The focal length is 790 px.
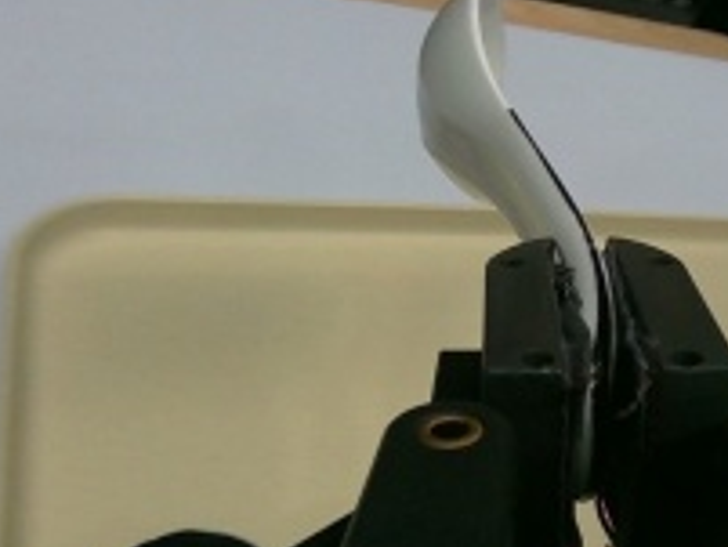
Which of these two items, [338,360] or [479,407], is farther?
[338,360]

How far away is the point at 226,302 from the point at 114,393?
5.1 centimetres

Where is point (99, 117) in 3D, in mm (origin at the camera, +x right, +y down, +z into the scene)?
(-106, -64, 347)

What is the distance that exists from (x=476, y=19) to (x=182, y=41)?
30.3cm

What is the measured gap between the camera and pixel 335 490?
9.26 inches

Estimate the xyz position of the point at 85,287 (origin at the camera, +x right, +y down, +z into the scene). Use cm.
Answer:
(-8.8, 0.5, 27.4)

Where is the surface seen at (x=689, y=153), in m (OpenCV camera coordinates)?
(0.196, -0.073, 0.450)

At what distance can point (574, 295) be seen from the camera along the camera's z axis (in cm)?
9.3

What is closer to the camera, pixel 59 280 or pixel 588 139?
pixel 59 280

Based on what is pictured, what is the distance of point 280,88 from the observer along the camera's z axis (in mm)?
396

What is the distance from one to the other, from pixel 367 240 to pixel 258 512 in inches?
5.00

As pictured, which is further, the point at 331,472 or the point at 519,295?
the point at 331,472

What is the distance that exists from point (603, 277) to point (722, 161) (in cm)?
41.3

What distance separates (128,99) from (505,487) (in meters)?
0.33

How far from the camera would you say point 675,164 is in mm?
438

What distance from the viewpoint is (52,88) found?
355mm

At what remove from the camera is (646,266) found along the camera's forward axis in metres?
0.10

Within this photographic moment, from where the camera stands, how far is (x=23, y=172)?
31.2cm

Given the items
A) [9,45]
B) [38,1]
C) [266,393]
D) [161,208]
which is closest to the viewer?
[266,393]

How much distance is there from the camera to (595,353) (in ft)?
0.28

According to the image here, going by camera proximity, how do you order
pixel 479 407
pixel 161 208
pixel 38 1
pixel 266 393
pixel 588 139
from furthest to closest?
pixel 588 139, pixel 38 1, pixel 161 208, pixel 266 393, pixel 479 407

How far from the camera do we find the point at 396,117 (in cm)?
40.3

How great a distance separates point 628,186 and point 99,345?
27.6 cm
